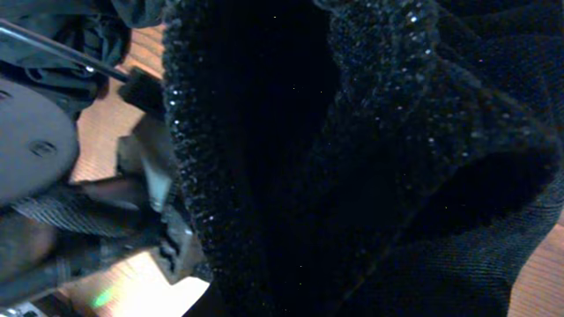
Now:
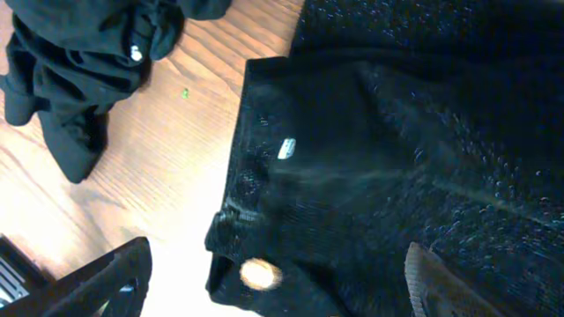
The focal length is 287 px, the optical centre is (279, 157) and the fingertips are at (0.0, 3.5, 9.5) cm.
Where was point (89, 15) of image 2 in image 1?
[38, 34]
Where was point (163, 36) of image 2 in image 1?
[111, 46]
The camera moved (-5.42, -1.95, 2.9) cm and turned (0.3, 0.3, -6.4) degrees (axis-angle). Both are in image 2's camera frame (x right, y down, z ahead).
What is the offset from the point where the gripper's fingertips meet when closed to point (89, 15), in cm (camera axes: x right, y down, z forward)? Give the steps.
Match in image 1: (38, 34)
Lens distortion: small
Without the rotation = (38, 34) rotated by (-0.3, -0.3, 6.4) degrees = (51, 9)
Parallax in x = 51 − 89 = -38 px
Pixels from centre = 51 − 279 = -228 px
Depth = (focal length × move right − pixels from centre × move ahead) ÷ parallax = (287 × (-5.42) − (-228) × 2.9) ÷ (-38) = (-1555.54 − (-661.2)) ÷ (-38) = -894.34 ÷ (-38) = 23.5 cm
Right of the camera ≈ -15.8 cm
Down from the camera ≈ -11.8 cm
Offset = (right, down, depth) − fingertips = (-15.8, -11.8, 23.5) − (0.0, 3.5, 9.5) = (-15.8, -15.3, 14.0) cm
Between the fingers? no
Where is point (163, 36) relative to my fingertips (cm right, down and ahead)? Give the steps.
Match in image 1: (111, 46)
Lens distortion: small
Without the rotation = (111, 46) rotated by (-0.3, -0.3, 6.4) degrees = (123, 29)
Parallax in x = 123 − 163 = -40 px
Pixels from centre = 123 − 279 = -156 px
Depth = (focal length × move right − pixels from centre × move ahead) ÷ parallax = (287 × (-5.42) − (-156) × 2.9) ÷ (-40) = (-1555.54 − (-452.4)) ÷ (-40) = -1103.14 ÷ (-40) = 27.6 cm
Right of the camera = (x − centre x) × depth ÷ focal length = (163 − 279) × 27.6 ÷ 287 = -11.2 cm
Down from the camera = (y − centre y) × depth ÷ focal length = (36 − 157) × 27.6 ÷ 287 = -11.6 cm
Offset = (right, down, depth) − fingertips = (-11.2, -11.6, 27.6) − (0.0, 3.5, 9.5) = (-11.2, -15.1, 18.1) cm
Between the fingers? no
